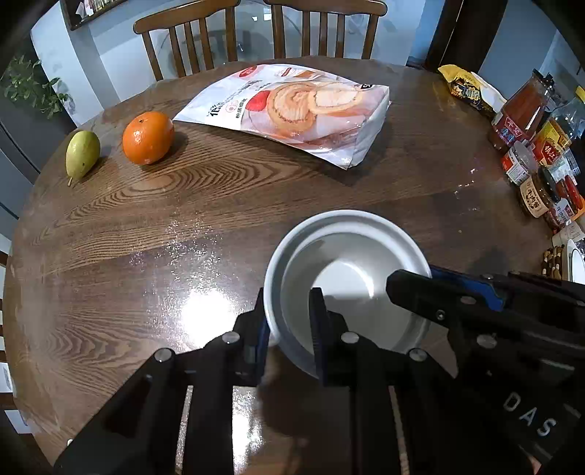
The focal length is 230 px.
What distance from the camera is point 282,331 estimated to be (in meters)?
0.090

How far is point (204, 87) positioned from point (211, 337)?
1.106 feet

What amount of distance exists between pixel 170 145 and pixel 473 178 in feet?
1.198

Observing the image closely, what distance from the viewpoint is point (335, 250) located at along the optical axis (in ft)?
0.417

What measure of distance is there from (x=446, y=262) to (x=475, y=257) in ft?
0.153

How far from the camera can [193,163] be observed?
0.664 ft

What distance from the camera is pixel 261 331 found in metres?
0.083

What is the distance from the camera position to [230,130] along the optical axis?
0.727 ft

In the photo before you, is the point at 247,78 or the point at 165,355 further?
the point at 247,78

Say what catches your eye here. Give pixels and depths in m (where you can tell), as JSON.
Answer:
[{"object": "white bowl", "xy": [347, 263], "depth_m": 0.136}, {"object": "pear", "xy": [82, 154]}, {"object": "round wooden table", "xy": [219, 190], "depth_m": 0.189}, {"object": "yellow snack bag", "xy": [467, 91]}, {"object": "bread bag", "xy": [292, 106], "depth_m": 0.167}]

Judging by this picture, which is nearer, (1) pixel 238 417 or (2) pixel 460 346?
(2) pixel 460 346

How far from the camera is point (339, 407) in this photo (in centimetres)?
12.4

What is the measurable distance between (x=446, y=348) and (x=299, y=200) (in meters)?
0.182

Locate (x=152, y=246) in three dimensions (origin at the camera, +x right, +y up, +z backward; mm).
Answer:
(-122, -7, -167)

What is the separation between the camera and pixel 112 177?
7.79 inches

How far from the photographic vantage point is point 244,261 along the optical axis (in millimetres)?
165

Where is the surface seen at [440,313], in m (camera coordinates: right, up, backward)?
(0.061, -0.031, -0.075)

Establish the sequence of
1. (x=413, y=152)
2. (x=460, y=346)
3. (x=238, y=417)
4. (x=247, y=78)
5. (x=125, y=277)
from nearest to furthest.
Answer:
1. (x=460, y=346)
2. (x=238, y=417)
3. (x=125, y=277)
4. (x=413, y=152)
5. (x=247, y=78)
